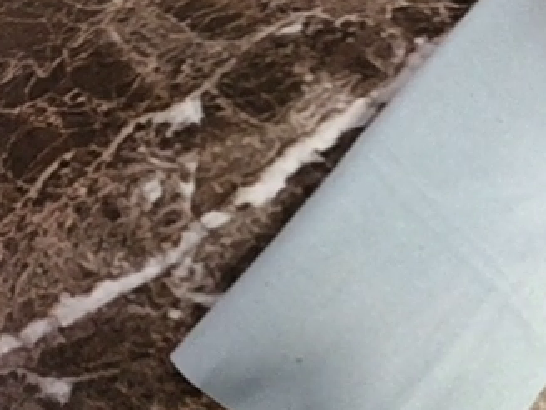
sensor-to-spot at column 170, row 232 distance (mm) = 128
the spot at column 129, row 372 range from camera (mm) = 125
lens-to-spot at column 418, row 17 distance (mm) = 135
3D distance between the spot at column 418, row 17 and the spot at column 425, row 75 (mm) = 17
